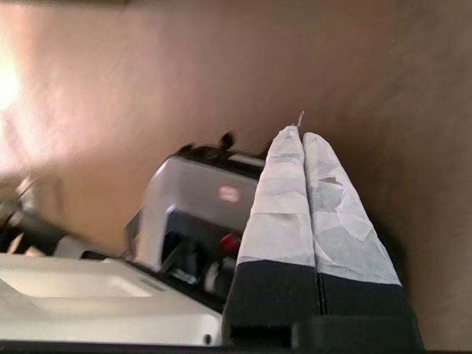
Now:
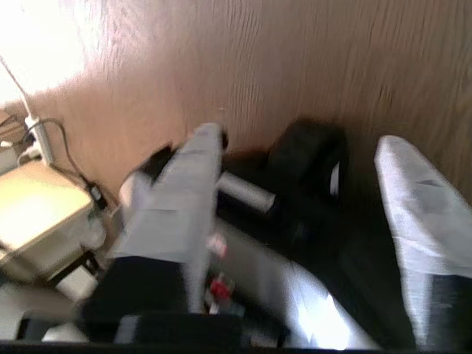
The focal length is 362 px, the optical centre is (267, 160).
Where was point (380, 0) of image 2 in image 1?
[325, 66]
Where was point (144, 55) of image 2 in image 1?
[156, 118]
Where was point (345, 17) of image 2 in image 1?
[305, 78]
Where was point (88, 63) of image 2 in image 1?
[104, 130]
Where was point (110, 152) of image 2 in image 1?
[106, 211]
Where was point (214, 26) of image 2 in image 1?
[216, 91]
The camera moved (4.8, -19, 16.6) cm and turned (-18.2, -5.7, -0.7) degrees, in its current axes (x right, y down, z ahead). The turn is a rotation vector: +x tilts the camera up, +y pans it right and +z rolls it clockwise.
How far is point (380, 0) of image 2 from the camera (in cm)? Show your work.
Same point in image 1: (325, 66)
Lens distortion: small
Without the rotation = (325, 66) rotated by (18.2, 5.7, 0.7) degrees = (377, -76)
Parallax in y = -76 - 0 = -76 px
Pixels from centre = -76 - 160 = -236 px
Depth = (focal length * move down - pixels from centre * move ahead) / parallax = (362 * (-19) - (-236) * 16.6) / (-76) = (-6878 - (-3917.6)) / (-76) = -2960.4 / (-76) = 39.0 cm
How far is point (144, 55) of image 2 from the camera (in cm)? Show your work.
Same point in image 1: (156, 118)
Lens distortion: small
Without the rotation = (156, 118) rotated by (18.2, 5.7, 0.7) degrees = (188, -6)
Parallax in y = -6 - 55 = -61 px
Pixels from centre = -6 - 160 = -166 px
Depth = (focal length * move down - pixels from centre * move ahead) / parallax = (362 * (-19) - (-166) * 16.6) / (-61) = (-6878 - (-2755.6)) / (-61) = -4122.4 / (-61) = 67.6 cm
